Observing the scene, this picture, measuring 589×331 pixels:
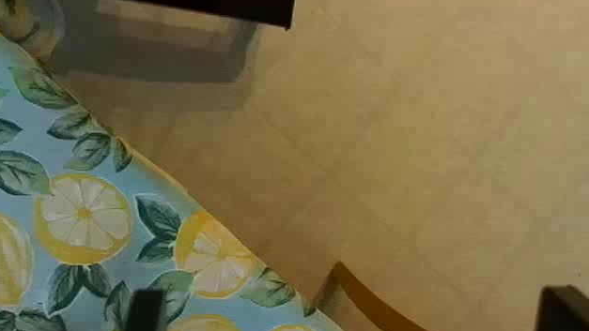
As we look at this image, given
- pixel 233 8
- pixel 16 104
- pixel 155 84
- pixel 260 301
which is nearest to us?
pixel 16 104

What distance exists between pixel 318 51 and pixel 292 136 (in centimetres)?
16.4

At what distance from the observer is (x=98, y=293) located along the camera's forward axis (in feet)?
1.807

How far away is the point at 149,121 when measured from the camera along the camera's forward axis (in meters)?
1.240

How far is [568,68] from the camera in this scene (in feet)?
4.738

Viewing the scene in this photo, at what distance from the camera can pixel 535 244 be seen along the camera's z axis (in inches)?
57.81

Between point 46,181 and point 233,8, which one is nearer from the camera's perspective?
point 46,181

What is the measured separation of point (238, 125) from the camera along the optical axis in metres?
1.285

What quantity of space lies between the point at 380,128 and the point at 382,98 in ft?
0.186

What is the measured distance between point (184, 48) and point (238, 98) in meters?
0.133

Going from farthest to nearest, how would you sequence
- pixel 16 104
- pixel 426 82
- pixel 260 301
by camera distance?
1. pixel 426 82
2. pixel 260 301
3. pixel 16 104

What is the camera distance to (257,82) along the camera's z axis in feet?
4.227

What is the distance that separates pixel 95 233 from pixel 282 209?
789mm

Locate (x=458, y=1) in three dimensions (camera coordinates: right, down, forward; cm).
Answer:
(30.6, -30.7, 137.6)

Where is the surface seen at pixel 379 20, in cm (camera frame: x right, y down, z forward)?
(15.5, -26.9, 134.0)

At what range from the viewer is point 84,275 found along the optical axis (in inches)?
21.53

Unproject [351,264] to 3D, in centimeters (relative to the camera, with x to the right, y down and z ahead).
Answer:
(11.2, 19.9, 137.2)

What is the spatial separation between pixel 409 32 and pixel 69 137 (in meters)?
0.934

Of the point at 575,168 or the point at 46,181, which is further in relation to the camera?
the point at 575,168

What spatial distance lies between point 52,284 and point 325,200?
84.4 cm

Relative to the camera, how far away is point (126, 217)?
1.816ft

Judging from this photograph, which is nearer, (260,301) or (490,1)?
(260,301)

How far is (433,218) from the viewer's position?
140.6 centimetres
